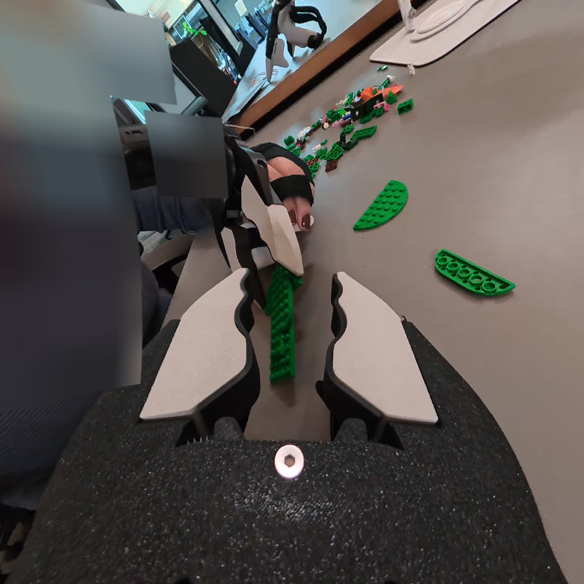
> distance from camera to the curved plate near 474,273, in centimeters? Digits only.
15.2
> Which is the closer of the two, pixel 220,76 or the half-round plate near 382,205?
half-round plate near 382,205
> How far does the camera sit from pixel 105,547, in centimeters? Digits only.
3.9
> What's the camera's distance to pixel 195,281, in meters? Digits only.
0.359
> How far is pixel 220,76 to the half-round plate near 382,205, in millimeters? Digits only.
1265
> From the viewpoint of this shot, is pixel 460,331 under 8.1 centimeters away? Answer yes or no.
No
